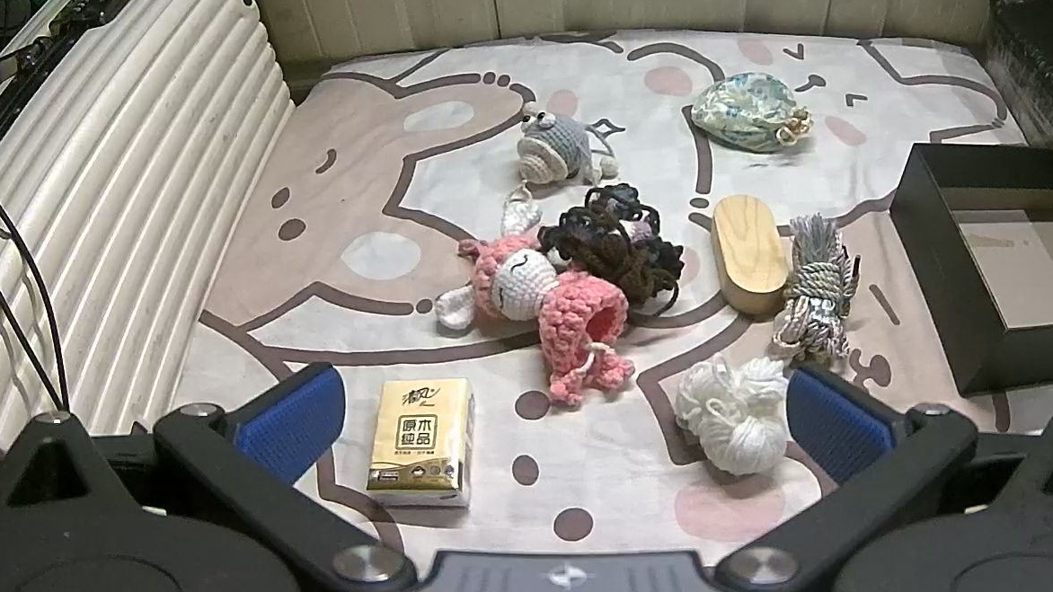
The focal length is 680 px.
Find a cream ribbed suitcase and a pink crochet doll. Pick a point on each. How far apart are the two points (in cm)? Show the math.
Cream ribbed suitcase: at (129, 146), depth ≈ 40.1 cm
Pink crochet doll: at (579, 313), depth ≈ 39.2 cm
Gap across the image ≈ 33.3 cm
Depth gap = 40.1 - 39.2 = 0.9 cm
Total distance = √(gap across the image² + depth gap²) = √(33.3² + 0.9²) = 33.3 cm
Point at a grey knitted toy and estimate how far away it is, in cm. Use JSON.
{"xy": [554, 151], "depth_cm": 51.2}
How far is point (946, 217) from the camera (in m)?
0.411
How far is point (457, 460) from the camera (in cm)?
35.4
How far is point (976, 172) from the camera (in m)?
0.473
